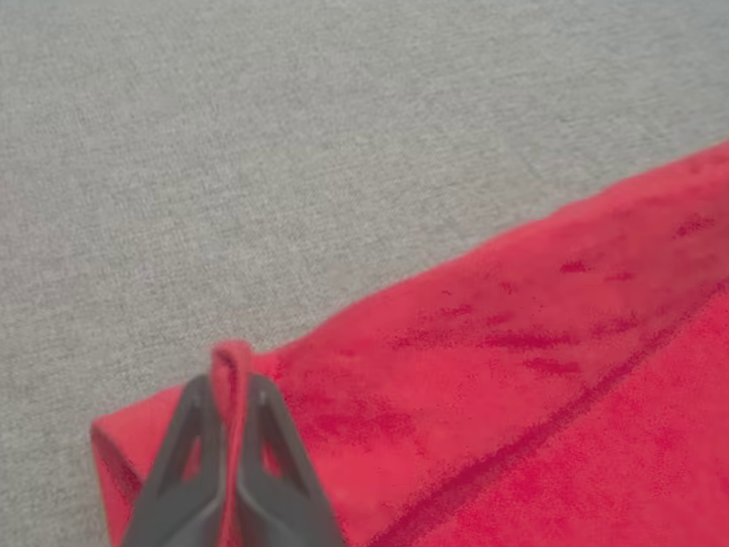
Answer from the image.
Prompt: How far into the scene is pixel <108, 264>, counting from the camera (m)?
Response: 0.162 meters

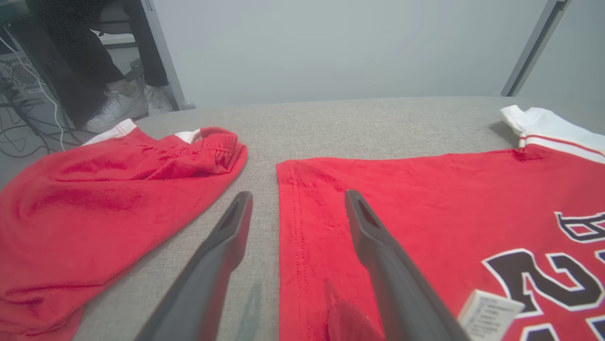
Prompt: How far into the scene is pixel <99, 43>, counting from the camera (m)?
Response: 0.906 meters

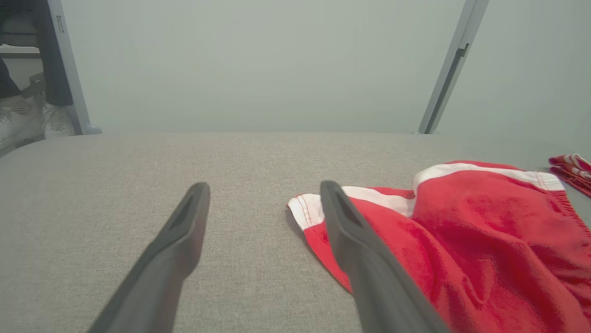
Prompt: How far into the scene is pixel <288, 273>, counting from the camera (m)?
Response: 0.240 meters

